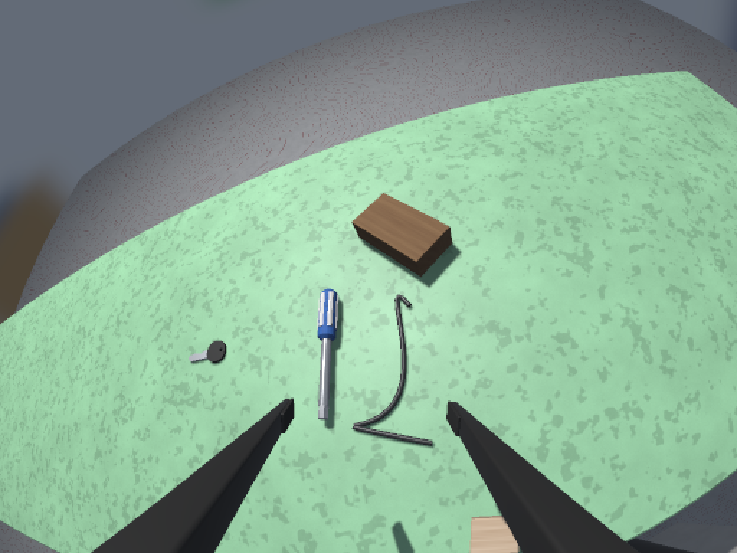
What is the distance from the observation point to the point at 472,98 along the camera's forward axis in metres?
2.024

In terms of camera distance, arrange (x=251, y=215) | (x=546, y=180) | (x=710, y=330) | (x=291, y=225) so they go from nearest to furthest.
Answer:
(x=710, y=330), (x=546, y=180), (x=291, y=225), (x=251, y=215)

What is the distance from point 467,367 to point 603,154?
289mm

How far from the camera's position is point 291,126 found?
2457 mm

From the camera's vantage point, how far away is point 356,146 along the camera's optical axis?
43.7 centimetres

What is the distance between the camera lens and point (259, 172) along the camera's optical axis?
2.206m

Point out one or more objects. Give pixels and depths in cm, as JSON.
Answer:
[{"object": "key", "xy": [210, 353], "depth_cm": 31.5}, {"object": "screwdriver", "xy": [327, 337], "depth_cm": 27.8}, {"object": "block", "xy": [491, 536], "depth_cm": 16.4}]

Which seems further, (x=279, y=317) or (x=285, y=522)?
(x=279, y=317)

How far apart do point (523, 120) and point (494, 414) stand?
0.349m

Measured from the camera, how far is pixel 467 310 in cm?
27.0

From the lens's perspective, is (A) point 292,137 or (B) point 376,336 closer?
(B) point 376,336

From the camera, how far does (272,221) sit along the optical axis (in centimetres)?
40.0

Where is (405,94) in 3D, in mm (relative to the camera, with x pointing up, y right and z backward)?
(1300, 262, -2265)

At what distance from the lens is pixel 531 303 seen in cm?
25.6

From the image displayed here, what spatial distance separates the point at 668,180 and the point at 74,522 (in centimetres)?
79.1

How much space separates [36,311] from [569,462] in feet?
3.020

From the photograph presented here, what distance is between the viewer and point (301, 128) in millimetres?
2379

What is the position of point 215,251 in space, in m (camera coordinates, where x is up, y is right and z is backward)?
(0.031, -0.189, -0.404)
